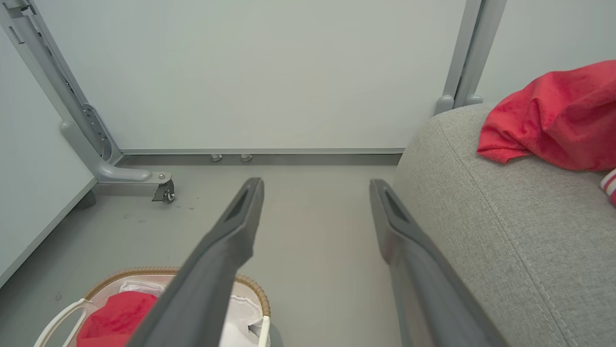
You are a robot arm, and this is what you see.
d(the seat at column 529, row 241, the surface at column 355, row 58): 501 mm
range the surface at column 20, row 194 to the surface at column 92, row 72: 334 mm
